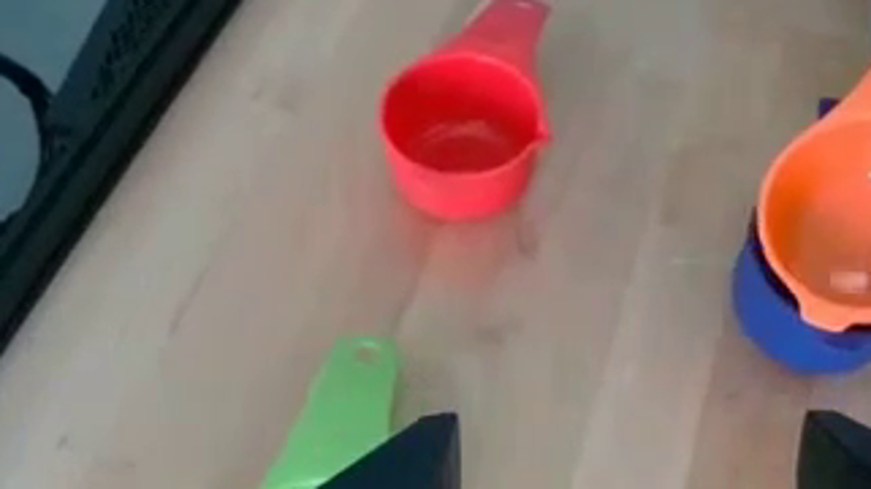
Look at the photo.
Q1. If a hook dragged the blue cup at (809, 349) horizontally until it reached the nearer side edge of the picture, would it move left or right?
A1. right

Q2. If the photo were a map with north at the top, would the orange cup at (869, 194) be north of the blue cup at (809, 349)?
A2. yes

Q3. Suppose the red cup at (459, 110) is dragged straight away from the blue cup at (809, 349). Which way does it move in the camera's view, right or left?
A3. left

